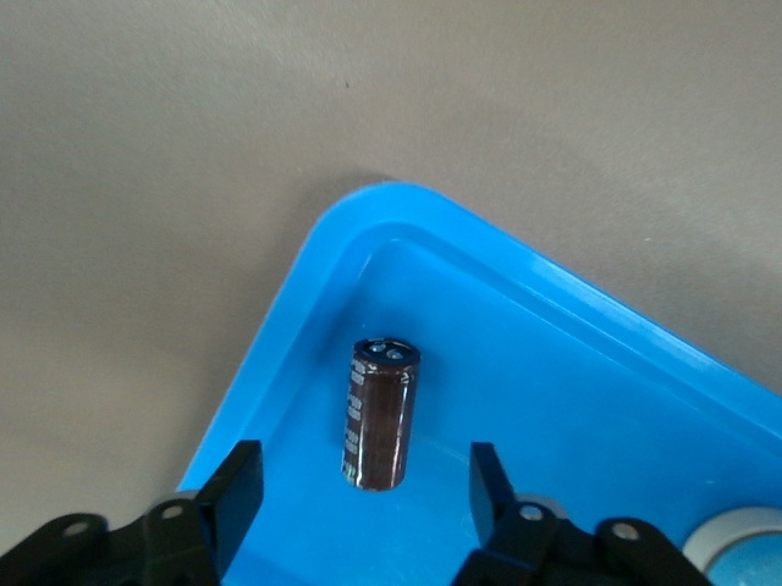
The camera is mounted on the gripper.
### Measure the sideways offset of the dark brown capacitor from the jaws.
4 mm to the right

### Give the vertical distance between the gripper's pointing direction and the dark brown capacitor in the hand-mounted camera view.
13 mm up

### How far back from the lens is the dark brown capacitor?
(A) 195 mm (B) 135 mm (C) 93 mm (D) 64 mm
A

